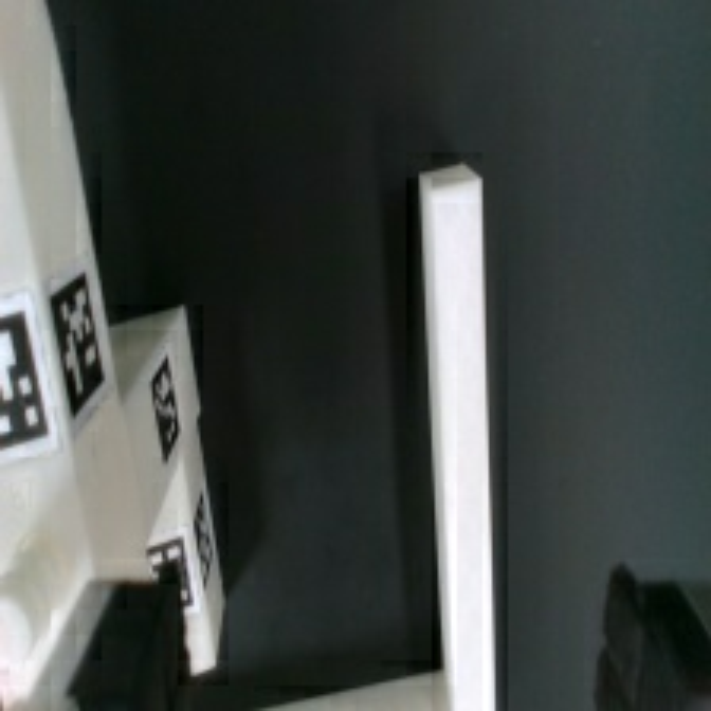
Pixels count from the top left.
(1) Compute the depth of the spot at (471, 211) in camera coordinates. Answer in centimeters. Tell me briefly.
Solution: Measured from the camera, the spot at (471, 211) is 20.2 cm away.
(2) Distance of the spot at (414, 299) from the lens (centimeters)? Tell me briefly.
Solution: The camera sees the spot at (414, 299) at a depth of 23.8 cm.
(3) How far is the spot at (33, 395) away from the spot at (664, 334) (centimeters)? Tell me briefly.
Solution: distance from the spot at (33, 395) to the spot at (664, 334) is roughly 26.2 cm
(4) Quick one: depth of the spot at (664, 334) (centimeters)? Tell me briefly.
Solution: Relative to the camera, the spot at (664, 334) sits at a depth of 24.6 cm.
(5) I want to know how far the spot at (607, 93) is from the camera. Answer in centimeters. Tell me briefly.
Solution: The camera sees the spot at (607, 93) at a depth of 22.5 cm.
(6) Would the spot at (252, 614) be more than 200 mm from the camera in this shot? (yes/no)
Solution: yes
